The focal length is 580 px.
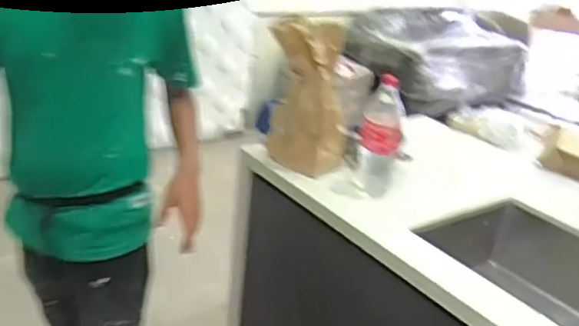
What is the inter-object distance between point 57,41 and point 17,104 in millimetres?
173

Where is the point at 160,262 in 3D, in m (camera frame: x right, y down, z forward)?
(-0.453, 0.348, 2.036)

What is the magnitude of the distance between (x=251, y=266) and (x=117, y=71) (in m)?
0.81

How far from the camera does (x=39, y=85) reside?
3.941ft

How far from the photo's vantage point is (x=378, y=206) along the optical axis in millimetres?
1564

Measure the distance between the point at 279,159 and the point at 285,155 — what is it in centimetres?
2.3

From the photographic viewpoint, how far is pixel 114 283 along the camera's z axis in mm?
1345

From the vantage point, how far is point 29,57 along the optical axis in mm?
1180

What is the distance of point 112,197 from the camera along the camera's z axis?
50.94 inches

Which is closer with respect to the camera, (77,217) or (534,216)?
(77,217)

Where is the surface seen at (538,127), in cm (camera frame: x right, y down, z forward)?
(117.4, -16.8, 274.3)

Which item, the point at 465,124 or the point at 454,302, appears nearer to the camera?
the point at 454,302

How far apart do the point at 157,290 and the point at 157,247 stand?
6.38 inches

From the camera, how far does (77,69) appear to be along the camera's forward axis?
118.7 centimetres

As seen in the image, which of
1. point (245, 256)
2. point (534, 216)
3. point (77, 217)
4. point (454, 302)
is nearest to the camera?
point (454, 302)

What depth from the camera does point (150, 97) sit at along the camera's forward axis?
139.1cm

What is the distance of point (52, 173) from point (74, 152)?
6.9 cm

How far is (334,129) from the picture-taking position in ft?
5.09

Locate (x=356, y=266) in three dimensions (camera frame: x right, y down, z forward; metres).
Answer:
(0.154, 0.237, 1.333)

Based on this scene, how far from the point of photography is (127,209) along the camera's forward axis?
131.6 cm

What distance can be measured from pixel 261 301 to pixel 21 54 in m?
0.98

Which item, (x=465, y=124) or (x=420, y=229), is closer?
(x=420, y=229)

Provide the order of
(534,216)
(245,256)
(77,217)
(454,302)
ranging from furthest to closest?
(245,256)
(534,216)
(77,217)
(454,302)
